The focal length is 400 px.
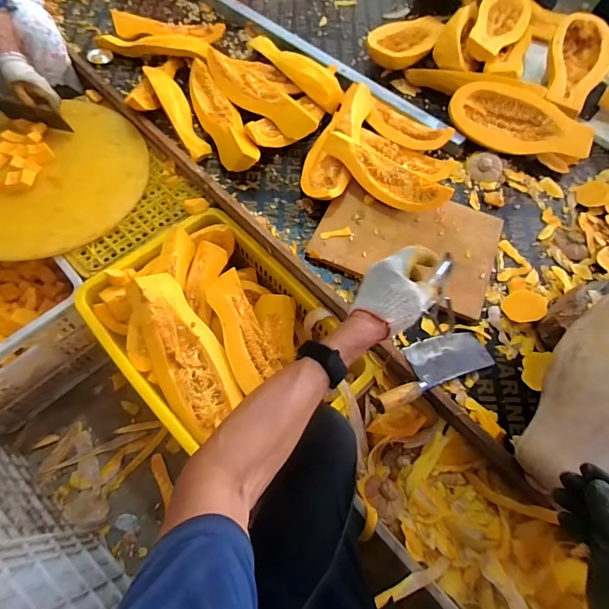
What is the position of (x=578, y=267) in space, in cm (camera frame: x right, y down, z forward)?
(61.5, -8.2, 88.6)

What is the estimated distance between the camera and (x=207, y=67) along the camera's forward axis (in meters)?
0.998

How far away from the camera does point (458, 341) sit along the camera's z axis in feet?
2.544

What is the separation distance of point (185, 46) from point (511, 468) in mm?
1199

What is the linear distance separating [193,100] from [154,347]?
0.654m

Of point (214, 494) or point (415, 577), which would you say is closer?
point (214, 494)

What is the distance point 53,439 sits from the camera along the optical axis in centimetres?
92.2

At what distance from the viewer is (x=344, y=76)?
3.405 ft

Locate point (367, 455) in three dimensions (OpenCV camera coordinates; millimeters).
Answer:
(117, 278, 727)

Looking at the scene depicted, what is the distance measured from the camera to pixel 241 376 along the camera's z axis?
0.765m

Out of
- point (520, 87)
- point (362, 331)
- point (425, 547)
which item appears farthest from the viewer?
point (520, 87)

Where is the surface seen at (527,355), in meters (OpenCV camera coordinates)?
(0.437, 0.101, 0.775)

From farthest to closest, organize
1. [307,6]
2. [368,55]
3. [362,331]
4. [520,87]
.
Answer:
[307,6] → [368,55] → [520,87] → [362,331]

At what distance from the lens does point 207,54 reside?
0.997 metres

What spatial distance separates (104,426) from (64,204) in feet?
1.699

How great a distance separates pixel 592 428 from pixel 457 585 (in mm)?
351

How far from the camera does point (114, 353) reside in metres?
0.725

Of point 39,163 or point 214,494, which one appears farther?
point 39,163

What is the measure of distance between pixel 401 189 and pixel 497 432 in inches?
20.73

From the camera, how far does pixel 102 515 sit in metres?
0.857

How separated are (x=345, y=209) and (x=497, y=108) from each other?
498 mm

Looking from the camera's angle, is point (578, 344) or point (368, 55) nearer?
point (578, 344)

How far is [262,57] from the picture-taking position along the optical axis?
3.630 feet
